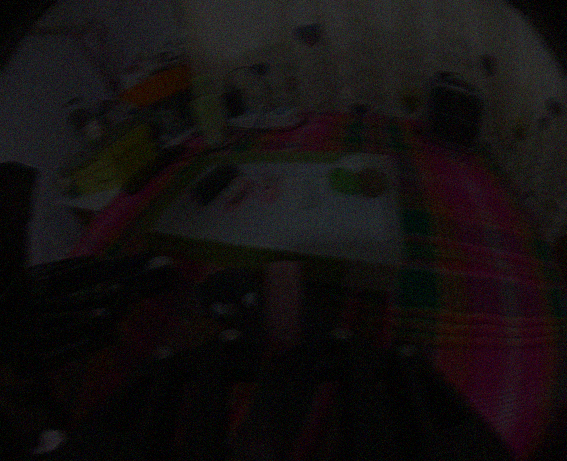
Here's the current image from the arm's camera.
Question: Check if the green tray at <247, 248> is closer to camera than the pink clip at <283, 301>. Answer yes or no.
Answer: No

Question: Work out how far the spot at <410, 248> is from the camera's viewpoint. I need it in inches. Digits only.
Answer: 6.6

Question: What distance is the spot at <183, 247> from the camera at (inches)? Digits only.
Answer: 7.2

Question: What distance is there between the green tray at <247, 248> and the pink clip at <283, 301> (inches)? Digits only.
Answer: 2.3

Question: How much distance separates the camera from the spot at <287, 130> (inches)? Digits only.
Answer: 15.4

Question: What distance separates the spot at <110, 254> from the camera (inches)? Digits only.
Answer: 9.2

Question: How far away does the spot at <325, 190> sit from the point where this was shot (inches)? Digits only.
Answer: 9.3

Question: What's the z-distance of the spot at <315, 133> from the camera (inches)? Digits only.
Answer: 14.5

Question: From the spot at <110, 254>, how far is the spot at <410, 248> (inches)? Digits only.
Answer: 14.1

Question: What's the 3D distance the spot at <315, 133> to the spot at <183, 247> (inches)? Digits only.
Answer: 12.4

